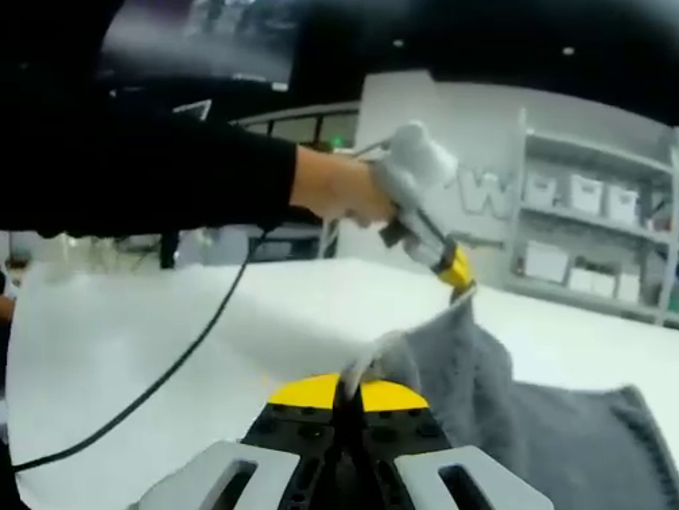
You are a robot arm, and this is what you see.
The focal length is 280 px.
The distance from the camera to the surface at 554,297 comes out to 7 feet.
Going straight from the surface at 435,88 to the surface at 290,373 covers 10 feet.
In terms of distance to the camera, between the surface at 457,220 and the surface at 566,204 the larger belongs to the surface at 457,220.
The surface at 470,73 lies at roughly 7 feet from the camera.
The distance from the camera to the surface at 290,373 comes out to 1 foot.
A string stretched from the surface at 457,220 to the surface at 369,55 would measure 6 feet.
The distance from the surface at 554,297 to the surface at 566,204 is 3 feet.
